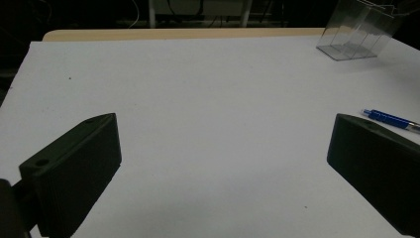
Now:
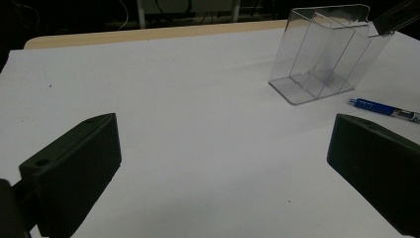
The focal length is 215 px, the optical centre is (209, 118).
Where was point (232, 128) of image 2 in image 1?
[248, 131]
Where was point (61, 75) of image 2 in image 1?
[80, 69]
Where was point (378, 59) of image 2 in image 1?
[391, 73]
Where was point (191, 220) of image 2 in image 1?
[209, 219]
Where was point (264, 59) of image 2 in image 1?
[279, 65]
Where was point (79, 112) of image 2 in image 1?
[98, 106]
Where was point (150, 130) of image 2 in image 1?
[167, 128]
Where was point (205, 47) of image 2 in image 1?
[220, 49]
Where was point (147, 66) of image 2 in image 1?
[163, 65]
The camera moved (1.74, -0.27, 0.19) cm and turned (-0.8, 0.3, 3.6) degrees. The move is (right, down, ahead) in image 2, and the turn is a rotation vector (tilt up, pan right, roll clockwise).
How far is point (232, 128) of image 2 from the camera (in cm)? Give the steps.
Same point in image 1: (248, 131)
Lens distortion: small
Without the rotation = (248, 131) rotated by (0.8, -0.3, -3.6) degrees = (247, 126)
Shift in x = 247 - 232 = 15 px
Pixels from centre = 247 - 209 = 38 px
Depth = (focal length × move right - pixels from centre × move ahead) / shift = (215 × 1.74 - 38 × 0.19) / 15 = (374.1 - 7.22) / 15 = 366.88 / 15 = 24.5 cm
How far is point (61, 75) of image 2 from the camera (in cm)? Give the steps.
Same point in image 1: (80, 69)
Lens distortion: small
Without the rotation = (80, 69) rotated by (0.8, -0.3, -3.6) degrees = (75, 74)
Shift in x = 75 - 61 = 14 px
Pixels from centre = 75 - 209 = -134 px
Depth = (focal length × move right - pixels from centre × move ahead) / shift = (215 × 1.74 - (-134) × 0.19) / 14 = (374.1 - (-25.46)) / 14 = 399.56 / 14 = 28.5 cm
